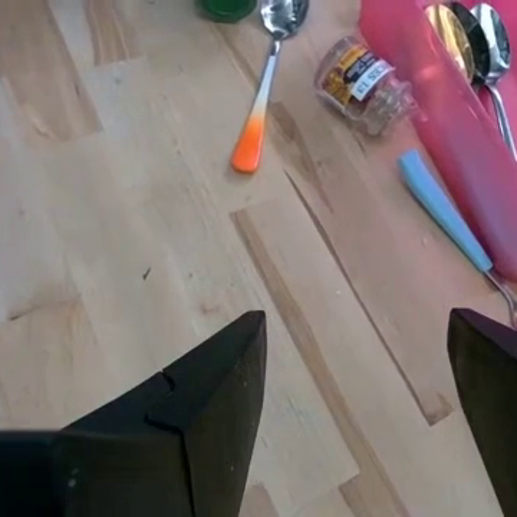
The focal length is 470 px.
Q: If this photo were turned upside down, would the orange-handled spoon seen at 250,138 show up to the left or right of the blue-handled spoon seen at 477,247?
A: right
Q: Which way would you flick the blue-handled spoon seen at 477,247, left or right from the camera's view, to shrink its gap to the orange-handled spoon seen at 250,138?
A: left
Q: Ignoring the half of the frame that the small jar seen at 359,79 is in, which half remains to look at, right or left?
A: left
